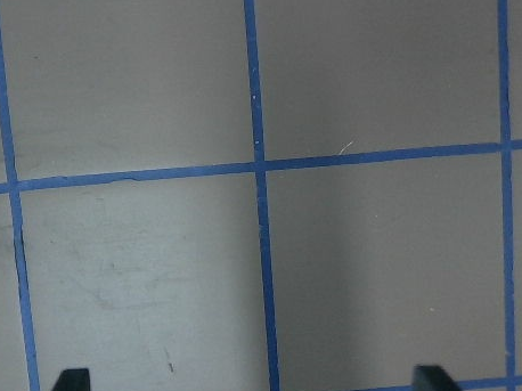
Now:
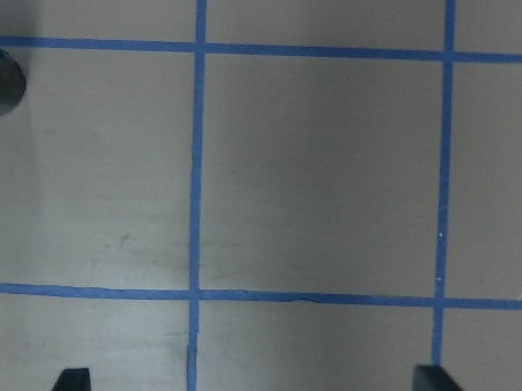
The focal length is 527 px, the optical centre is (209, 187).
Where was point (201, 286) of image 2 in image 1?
[19, 177]
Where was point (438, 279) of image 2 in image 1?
[256, 143]
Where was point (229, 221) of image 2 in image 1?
[39, 108]
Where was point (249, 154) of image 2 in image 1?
[49, 37]
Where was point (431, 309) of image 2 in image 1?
[253, 174]
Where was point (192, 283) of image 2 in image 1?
[9, 175]
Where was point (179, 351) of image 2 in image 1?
[6, 245]
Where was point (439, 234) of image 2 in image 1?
[252, 97]
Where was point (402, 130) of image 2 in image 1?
out of view
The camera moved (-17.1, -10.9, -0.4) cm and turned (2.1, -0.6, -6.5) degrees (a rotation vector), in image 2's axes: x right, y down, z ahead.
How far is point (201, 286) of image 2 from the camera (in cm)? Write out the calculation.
Same point in image 1: (19, 177)
Lens distortion: small
Corrected for the turn = (19, 177) rotated by (-2.1, 0.6, 6.5) degrees = (27, 175)
Shift in x = 27 - 201 = -174 px
Pixels from centre = 27 - 209 = -182 px
Depth = (focal length * move right - pixels from centre * move ahead) / shift = (527 * (-17.1) - (-182) * (-0.4)) / (-174) = (-9011.7 - 72.8) / (-174) = -9084.5 / (-174) = 52.2 cm
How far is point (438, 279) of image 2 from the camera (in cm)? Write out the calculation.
Same point in image 1: (256, 143)
Lens distortion: small
Corrected for the turn = (256, 143) rotated by (-2.1, 0.6, 6.5) degrees = (265, 168)
Shift in x = 265 - 438 = -173 px
Pixels from centre = 265 - 209 = 56 px
Depth = (focal length * move right - pixels from centre * move ahead) / shift = (527 * (-17.1) - 56 * (-0.4)) / (-173) = (-9011.7 - (-22.4)) / (-173) = -8989.3 / (-173) = 52.0 cm
